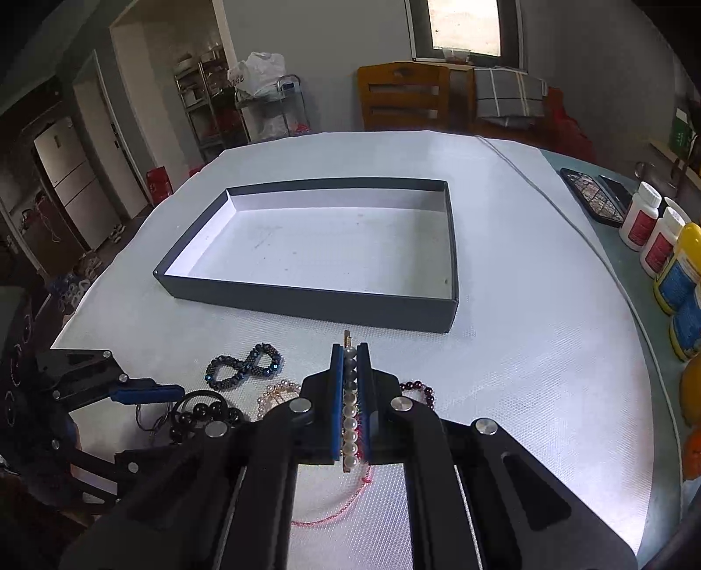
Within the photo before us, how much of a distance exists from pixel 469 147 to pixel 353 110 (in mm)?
938

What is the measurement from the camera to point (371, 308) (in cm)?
18.9

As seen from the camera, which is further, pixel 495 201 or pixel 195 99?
pixel 195 99

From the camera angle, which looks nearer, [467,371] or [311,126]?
[467,371]

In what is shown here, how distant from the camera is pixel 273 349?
0.656 ft

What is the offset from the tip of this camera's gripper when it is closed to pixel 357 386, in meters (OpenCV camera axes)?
(0.002, -0.001, -0.038)

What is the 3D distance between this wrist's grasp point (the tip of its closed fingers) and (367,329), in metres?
0.080

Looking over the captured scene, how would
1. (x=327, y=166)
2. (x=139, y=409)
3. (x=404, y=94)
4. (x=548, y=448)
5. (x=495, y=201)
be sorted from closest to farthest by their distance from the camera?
(x=548, y=448) → (x=139, y=409) → (x=495, y=201) → (x=327, y=166) → (x=404, y=94)

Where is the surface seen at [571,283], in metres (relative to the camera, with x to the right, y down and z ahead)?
(0.224, -0.004, 0.200)

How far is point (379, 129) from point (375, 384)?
1261 millimetres

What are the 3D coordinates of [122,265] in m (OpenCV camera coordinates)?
(-0.390, -0.038, 0.347)

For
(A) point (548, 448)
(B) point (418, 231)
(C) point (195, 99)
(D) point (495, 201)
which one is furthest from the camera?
(C) point (195, 99)

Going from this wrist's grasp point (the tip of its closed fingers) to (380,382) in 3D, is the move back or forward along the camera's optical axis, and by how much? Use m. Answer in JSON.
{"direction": "back", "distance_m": 0.037}

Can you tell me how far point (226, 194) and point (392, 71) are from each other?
1.036 m

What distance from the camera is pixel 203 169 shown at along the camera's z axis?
1.863 ft

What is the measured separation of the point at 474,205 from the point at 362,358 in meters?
0.278

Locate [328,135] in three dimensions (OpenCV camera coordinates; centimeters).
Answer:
(-4.3, -35.3, 55.4)

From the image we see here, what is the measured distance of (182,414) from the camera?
0.527ft

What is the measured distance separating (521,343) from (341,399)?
0.165 metres

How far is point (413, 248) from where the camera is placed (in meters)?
0.257

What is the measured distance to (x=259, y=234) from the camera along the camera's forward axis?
312 mm

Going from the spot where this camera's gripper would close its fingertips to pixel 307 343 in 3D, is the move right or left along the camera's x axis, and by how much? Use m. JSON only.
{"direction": "left", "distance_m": 0.032}

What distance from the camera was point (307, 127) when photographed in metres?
1.146

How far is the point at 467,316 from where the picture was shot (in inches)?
7.91

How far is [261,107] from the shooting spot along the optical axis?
1099mm

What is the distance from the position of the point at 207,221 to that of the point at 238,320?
0.163 metres

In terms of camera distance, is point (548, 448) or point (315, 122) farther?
point (315, 122)
